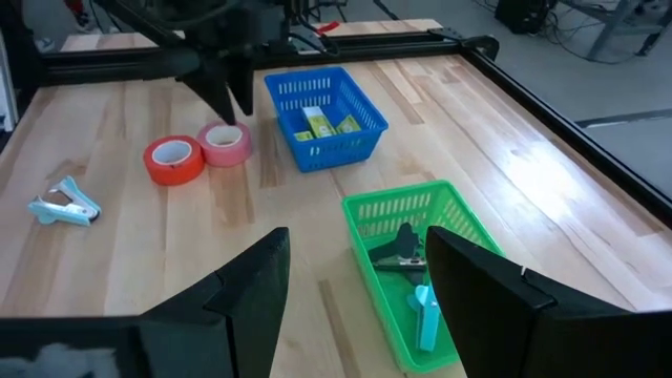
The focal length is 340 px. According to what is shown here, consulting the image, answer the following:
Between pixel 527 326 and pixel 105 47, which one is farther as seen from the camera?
pixel 105 47

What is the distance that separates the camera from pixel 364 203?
0.315 m

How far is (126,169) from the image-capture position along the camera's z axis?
1.289 feet

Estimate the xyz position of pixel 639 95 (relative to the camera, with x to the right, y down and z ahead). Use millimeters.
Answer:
(2248, -681, 2492)

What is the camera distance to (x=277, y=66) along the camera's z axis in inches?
23.18

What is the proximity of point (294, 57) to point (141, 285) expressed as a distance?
1.433ft

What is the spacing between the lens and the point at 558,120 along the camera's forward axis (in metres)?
0.503

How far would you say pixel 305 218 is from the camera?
1.189 ft

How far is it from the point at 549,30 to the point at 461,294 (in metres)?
4.044

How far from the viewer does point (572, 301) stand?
61 mm

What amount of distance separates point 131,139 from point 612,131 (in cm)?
267.5

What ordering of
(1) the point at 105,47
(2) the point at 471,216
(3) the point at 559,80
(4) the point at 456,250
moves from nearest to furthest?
(4) the point at 456,250
(2) the point at 471,216
(1) the point at 105,47
(3) the point at 559,80

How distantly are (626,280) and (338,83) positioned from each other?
1.325 feet

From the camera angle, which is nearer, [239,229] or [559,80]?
[239,229]

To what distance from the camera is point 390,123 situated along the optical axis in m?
0.498

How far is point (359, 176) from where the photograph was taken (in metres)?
0.413

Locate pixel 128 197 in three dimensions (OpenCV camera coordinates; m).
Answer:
(-0.220, 0.011, 0.364)

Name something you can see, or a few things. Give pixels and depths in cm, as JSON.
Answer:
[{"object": "dark remover", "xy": [404, 249], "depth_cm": 29.5}]
